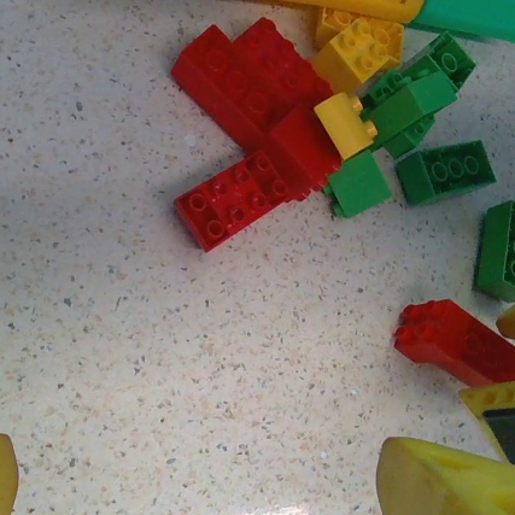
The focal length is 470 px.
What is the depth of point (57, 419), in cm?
21.6
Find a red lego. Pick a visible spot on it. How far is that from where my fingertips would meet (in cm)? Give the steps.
Where the fingertips would meet: at (195, 461), depth ≈ 9.3 cm
Red lego: at (439, 334), depth ≈ 26.9 cm
Forward = object depth - fingertip depth = 26.9 - 9.3 = 17.6 cm
Right of the fingertips ≈ 14.3 cm
Down from the fingertips ≈ -0.8 cm
Straight-line distance = sqrt(forward^2 + right^2 + down^2) = sqrt(17.6^2 + 14.3^2 + (-0.8)^2) = 22.7 cm
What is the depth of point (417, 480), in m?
0.077
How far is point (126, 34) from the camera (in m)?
0.267
